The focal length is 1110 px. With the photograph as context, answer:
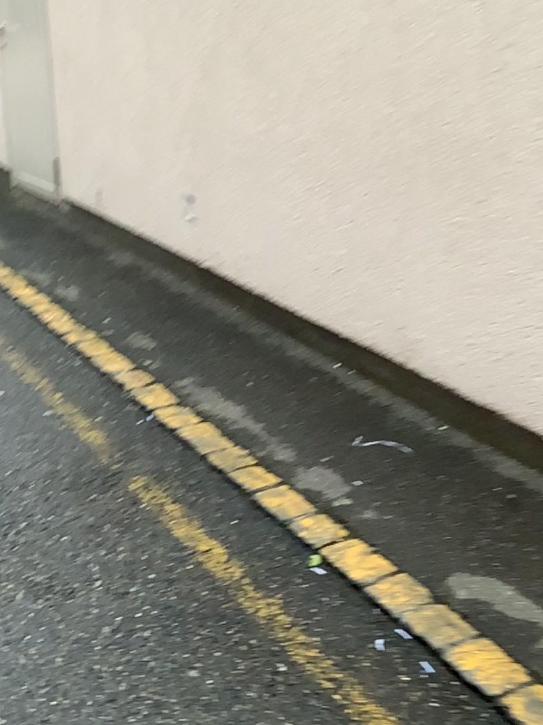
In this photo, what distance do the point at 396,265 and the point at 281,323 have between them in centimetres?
95

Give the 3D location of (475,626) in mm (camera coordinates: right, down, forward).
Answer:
(456, 591, 2548)

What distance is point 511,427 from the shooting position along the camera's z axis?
333 cm

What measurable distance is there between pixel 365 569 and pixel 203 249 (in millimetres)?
2423

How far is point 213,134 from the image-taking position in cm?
473

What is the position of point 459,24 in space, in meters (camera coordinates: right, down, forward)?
(0.55, -0.98, 3.19)

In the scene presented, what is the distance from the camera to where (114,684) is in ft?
7.78

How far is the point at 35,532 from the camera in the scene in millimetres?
3000

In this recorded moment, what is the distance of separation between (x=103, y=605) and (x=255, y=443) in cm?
98

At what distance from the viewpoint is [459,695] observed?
2344mm

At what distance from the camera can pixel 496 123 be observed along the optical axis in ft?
10.2

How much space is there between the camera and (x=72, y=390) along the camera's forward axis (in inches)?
159

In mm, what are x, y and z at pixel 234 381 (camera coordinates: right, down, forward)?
(-134, 65, 4028)

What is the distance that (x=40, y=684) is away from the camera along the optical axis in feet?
7.73

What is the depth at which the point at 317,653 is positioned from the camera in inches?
98.3
